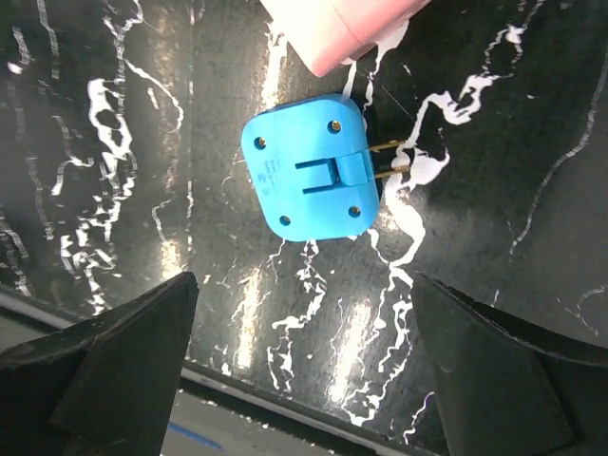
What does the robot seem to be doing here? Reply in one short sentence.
The gripper seems to be moving in to pick up a small blue object with two metal prongs.
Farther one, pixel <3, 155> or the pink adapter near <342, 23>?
pixel <3, 155>
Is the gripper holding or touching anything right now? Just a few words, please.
Nothing, as far as visible
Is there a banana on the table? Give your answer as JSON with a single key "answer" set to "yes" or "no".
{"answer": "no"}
